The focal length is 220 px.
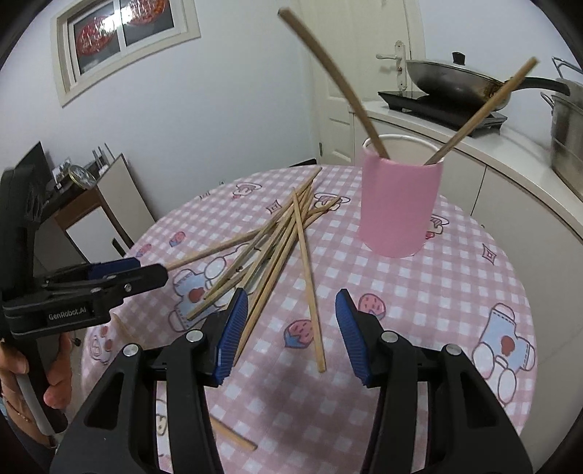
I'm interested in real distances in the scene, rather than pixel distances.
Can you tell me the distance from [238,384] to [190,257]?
0.569ft

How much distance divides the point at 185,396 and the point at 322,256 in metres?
0.208

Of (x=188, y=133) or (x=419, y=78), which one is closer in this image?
(x=419, y=78)

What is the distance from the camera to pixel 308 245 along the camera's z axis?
259 millimetres

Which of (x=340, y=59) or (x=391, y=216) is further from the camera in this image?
(x=340, y=59)

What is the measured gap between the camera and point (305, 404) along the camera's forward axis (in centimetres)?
13.5

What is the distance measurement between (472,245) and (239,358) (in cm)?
28.7

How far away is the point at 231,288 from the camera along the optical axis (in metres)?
0.230

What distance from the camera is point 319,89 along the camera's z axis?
1318 millimetres

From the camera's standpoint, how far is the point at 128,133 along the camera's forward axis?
1069 millimetres

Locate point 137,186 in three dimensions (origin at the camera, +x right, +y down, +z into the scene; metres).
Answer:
(-1.072, -0.358, 1.292)

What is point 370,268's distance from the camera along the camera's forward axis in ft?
0.726

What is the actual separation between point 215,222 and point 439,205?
335mm

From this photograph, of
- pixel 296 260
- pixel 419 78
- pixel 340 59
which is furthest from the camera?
pixel 340 59

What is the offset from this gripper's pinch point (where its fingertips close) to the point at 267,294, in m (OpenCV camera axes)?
(-0.023, 0.019, 0.085)

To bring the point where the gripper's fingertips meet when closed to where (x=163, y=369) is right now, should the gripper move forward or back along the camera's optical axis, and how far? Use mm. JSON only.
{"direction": "back", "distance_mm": 68}

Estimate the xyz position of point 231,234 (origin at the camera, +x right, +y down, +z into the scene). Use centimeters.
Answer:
(-7.9, -0.4, 29.6)

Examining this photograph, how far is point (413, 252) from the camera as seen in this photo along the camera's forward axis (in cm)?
22.2

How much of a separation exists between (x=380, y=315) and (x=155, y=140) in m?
1.572

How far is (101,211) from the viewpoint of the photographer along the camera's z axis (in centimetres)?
72.4

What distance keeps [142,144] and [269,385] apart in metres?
1.573

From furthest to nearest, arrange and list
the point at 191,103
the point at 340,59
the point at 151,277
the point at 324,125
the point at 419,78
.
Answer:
the point at 324,125 > the point at 191,103 > the point at 340,59 > the point at 419,78 > the point at 151,277

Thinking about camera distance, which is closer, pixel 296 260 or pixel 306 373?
pixel 306 373

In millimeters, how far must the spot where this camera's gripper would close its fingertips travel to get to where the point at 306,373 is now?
75

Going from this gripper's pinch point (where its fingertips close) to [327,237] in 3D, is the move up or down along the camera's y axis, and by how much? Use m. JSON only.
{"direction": "up", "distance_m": 0.037}

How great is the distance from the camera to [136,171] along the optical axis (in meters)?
1.228

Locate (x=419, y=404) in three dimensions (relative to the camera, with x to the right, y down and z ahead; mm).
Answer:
(94, 121, 109)
